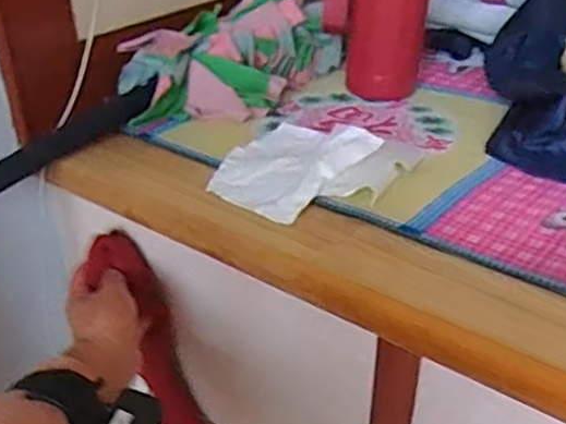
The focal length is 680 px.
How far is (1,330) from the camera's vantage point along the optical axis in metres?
0.67

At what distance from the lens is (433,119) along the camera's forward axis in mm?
703

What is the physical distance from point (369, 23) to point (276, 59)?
10.9 cm

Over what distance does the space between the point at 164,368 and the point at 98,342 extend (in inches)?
6.88

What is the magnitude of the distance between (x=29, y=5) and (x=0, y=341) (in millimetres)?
327

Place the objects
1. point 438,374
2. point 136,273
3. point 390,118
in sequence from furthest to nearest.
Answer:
point 390,118
point 136,273
point 438,374

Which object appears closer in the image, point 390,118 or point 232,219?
point 232,219

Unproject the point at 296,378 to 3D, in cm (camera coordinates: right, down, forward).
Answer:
(1.4, 17.9, 71.5)

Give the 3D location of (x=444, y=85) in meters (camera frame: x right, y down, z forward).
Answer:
(0.182, -0.142, 0.800)

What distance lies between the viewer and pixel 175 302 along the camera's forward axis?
0.69m

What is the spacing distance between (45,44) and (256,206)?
0.28 meters

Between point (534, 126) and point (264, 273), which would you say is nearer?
point (264, 273)

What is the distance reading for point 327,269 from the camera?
46.9 cm

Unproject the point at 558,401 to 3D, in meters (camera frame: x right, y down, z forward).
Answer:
(0.156, 0.108, 0.383)

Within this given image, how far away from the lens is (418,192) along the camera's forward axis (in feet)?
1.82

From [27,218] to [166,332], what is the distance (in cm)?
17.6

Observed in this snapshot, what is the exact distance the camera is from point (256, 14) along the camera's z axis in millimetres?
759

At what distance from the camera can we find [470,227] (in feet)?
1.68

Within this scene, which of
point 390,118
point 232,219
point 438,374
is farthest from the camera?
point 390,118

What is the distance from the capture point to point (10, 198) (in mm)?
640

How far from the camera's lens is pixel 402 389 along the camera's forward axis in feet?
1.62

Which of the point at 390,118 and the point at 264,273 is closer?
the point at 264,273

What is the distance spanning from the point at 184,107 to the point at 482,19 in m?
0.41
